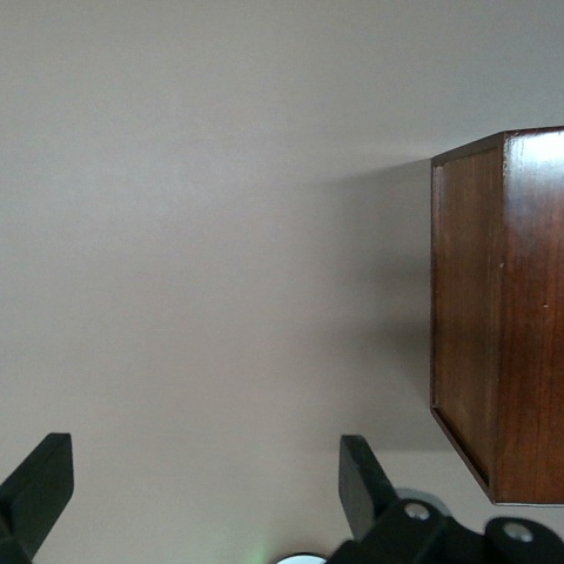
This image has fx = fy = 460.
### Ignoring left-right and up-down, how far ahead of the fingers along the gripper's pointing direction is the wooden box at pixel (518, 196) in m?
0.231 m.

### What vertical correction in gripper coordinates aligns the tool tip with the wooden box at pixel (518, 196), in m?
The gripper should go 0.119 m up.

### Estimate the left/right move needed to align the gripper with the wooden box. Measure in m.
0.252 m right or so.

